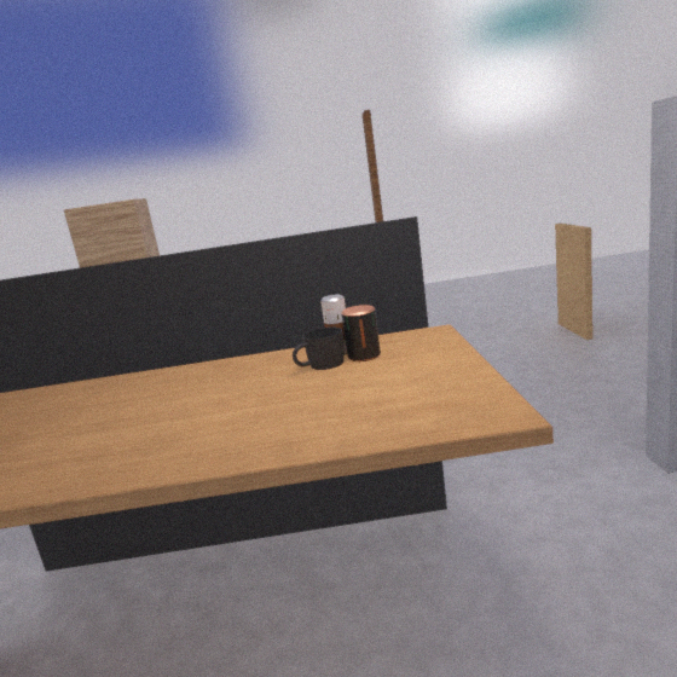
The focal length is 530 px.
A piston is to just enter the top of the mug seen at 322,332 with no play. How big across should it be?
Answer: 84 millimeters
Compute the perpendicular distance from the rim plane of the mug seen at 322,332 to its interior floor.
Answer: 68 millimeters
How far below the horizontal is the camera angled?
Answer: 16°
